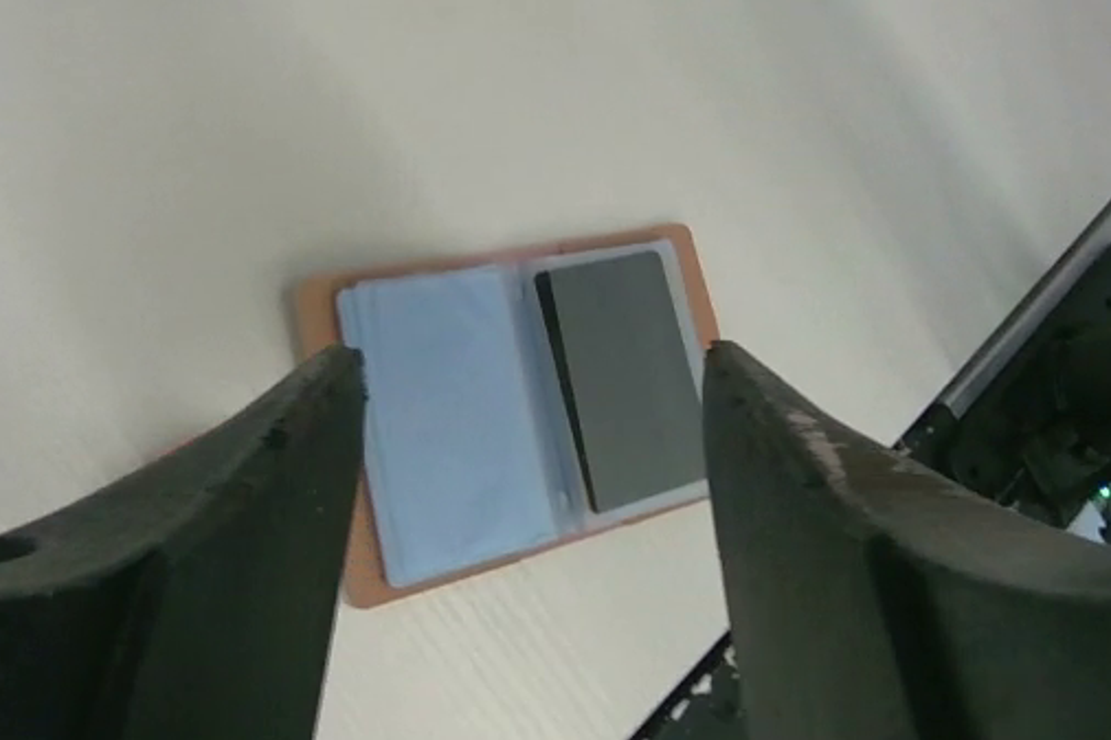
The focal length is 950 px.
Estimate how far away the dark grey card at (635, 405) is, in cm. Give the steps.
Real span ≈ 8.4 cm
Edges: (600, 263), (658, 493)
Span in the image = √((658 − 600)² + (493 − 263)²) = 237 px
Distance = focal length × real span ÷ span in the image = 950 × 8.4 ÷ 237 = 33.7 cm
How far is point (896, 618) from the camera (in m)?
0.070
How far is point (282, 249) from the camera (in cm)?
30.9
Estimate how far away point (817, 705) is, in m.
0.090
